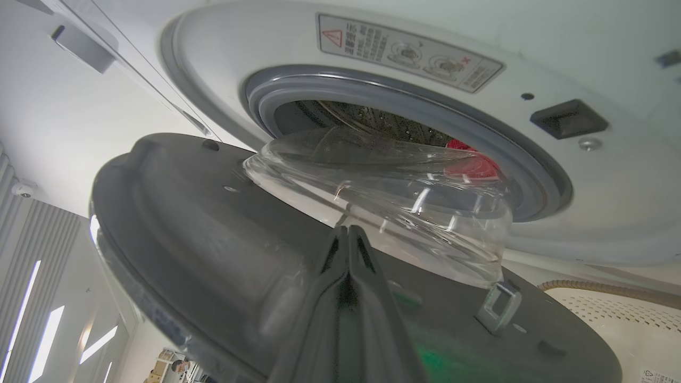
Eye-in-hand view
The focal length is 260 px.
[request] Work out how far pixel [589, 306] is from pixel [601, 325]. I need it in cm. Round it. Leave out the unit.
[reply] 4
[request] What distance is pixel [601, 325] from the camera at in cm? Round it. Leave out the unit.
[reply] 37
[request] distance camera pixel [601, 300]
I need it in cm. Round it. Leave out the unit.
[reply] 34
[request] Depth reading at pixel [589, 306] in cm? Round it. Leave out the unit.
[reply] 36
